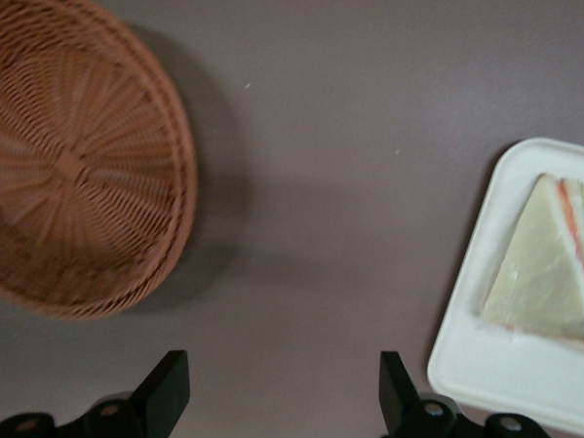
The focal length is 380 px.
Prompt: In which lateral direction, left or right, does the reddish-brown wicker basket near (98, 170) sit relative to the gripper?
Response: Left

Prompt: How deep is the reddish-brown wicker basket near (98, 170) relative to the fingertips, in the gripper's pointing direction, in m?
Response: Around 0.227 m

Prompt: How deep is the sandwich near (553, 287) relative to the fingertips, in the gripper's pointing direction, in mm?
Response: Around 174 mm

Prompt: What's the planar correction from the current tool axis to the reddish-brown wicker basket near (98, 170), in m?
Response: 0.200 m to the left, 0.084 m up

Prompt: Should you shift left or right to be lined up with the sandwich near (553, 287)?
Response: Right

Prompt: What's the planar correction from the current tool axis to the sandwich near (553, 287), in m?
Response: 0.229 m to the right, 0.020 m down

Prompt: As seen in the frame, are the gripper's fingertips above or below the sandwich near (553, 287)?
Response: Below

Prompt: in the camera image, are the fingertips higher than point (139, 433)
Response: Yes

